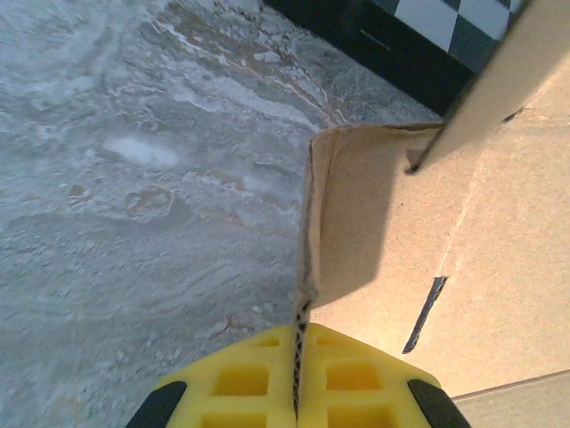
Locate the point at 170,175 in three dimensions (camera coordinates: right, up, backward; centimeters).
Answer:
(-5.8, 1.9, -16.9)

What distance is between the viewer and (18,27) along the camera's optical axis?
0.541 feet

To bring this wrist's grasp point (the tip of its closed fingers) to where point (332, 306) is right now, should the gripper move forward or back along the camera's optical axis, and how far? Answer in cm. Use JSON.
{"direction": "forward", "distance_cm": 2.8}

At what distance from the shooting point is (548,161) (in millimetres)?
133

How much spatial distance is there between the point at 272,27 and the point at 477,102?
15.9cm

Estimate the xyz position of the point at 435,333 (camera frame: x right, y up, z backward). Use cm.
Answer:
(7.1, -5.8, -17.0)

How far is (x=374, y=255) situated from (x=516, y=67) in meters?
0.07

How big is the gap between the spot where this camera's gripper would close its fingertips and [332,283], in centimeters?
2.9

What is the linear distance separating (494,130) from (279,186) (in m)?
0.10

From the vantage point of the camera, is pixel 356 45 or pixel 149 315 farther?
pixel 356 45

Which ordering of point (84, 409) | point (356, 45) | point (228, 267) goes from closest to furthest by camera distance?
point (84, 409) → point (228, 267) → point (356, 45)

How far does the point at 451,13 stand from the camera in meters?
0.22

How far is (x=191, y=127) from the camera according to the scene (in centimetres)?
18.1

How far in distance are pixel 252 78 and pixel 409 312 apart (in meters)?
0.15

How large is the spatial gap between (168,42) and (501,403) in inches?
10.15

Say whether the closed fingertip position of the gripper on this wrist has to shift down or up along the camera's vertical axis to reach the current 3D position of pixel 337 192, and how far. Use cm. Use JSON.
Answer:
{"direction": "up", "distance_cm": 4.1}

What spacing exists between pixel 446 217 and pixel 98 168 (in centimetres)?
14.9

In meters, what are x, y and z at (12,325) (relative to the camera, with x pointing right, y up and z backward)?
(-0.105, -0.042, -0.131)

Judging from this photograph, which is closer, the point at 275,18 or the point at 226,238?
the point at 226,238

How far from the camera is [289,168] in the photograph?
19.4cm

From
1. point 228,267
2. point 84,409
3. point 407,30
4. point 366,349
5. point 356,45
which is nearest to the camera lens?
point 366,349

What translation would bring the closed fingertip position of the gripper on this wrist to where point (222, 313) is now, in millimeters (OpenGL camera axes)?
(-32, -10, -66)

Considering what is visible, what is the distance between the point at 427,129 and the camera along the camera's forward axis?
3.97 inches

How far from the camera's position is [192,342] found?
5.94 inches

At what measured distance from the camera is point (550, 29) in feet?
0.32

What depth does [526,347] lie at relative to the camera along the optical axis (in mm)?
189

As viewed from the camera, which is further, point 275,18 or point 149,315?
point 275,18
